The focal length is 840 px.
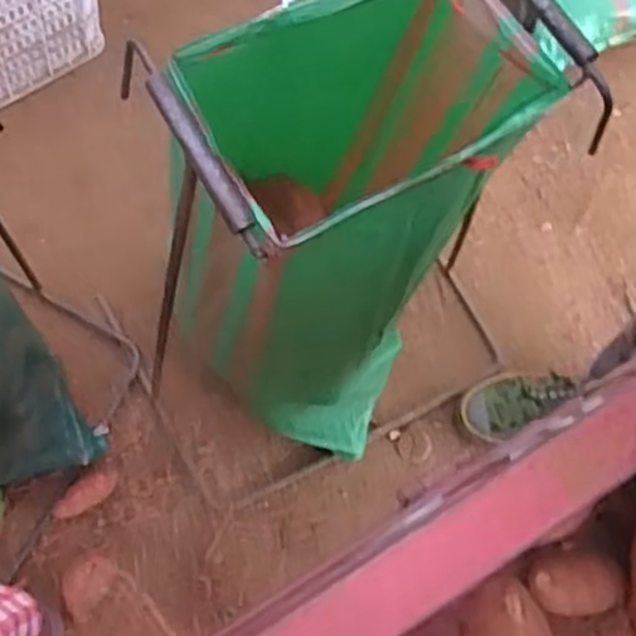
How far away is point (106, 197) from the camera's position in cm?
148.0

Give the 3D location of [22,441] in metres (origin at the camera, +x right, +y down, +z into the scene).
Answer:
(-0.399, 0.163, 1.134)

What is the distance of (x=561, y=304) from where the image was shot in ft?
4.89

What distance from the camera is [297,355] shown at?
3.235 ft

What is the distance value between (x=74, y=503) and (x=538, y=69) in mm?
883

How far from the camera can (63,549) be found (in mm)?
1251

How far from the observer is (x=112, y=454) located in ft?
4.22

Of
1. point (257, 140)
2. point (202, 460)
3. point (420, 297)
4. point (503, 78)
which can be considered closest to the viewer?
point (503, 78)

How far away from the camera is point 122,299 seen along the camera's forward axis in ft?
4.79

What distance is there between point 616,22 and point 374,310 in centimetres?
95.1

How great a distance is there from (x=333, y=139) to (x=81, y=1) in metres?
0.64

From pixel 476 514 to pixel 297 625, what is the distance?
10.8cm

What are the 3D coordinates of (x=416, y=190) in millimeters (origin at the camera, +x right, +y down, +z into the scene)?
(79, -105, 690)

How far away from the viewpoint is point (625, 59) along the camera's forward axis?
1640 mm

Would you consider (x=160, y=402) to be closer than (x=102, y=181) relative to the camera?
Yes

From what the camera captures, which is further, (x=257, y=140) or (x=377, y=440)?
(x=377, y=440)

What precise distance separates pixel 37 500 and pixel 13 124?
66.9cm

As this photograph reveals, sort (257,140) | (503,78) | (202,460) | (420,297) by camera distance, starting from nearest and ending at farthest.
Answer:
(503,78)
(257,140)
(202,460)
(420,297)

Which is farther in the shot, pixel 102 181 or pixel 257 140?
pixel 102 181

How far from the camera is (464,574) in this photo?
46.1cm

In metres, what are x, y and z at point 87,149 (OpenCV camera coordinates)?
(-0.422, -0.308, 1.484)

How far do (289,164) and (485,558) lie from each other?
2.307 feet

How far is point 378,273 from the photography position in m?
0.82
